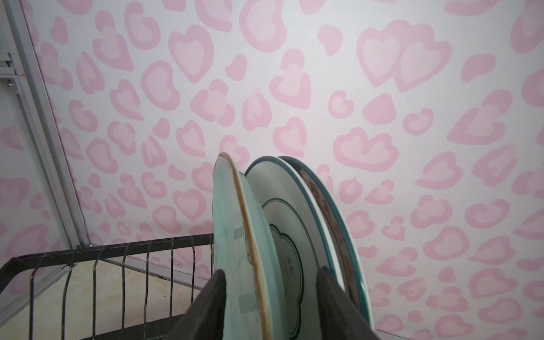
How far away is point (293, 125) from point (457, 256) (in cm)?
37.9

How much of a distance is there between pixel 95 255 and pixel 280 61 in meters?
0.33

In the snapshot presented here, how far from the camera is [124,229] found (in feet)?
1.53

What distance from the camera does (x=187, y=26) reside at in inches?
11.26

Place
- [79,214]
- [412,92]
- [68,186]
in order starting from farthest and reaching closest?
[79,214] > [68,186] > [412,92]

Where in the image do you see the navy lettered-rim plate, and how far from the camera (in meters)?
(327, 206), 0.109 meters

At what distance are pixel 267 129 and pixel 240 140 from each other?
53mm

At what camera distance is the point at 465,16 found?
0.777 ft

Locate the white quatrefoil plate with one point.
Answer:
(282, 206)

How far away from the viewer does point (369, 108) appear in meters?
0.29

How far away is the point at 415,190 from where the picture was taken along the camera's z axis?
321mm

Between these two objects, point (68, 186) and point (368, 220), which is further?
point (68, 186)

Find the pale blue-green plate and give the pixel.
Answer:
[232, 220]

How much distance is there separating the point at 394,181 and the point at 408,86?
139 millimetres

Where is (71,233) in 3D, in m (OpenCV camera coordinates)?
(-0.482, 0.142, 0.460)

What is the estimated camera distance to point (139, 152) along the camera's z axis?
0.38m

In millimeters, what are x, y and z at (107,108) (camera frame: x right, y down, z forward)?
(-302, -108, 352)

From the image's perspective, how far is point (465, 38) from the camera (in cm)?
24.4

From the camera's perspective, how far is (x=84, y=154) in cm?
39.9
